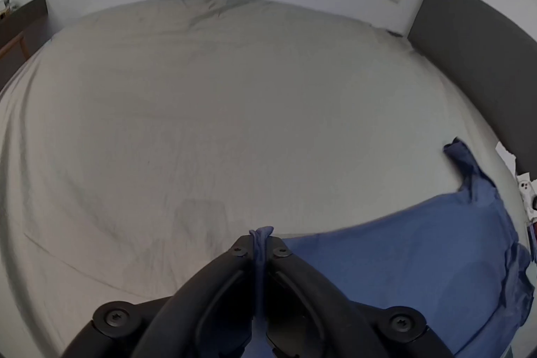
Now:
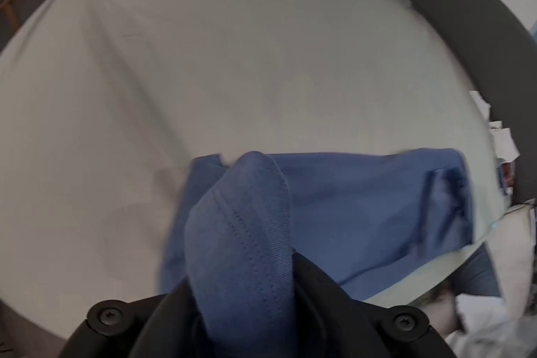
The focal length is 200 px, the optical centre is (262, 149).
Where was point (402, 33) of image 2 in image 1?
[421, 107]
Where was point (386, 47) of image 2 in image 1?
[409, 159]
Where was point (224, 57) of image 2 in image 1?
[113, 293]
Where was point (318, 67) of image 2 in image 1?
hidden
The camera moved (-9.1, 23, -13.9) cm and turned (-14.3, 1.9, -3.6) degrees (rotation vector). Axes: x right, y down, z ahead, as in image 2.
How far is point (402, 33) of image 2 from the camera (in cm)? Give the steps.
Same point in image 1: (421, 107)
Lens distortion: too large to triangulate
Depth by eye: about 51.2 cm
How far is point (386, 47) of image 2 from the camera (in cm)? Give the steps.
Same point in image 1: (409, 159)
Lens distortion: too large to triangulate
Depth by eye: about 41.8 cm
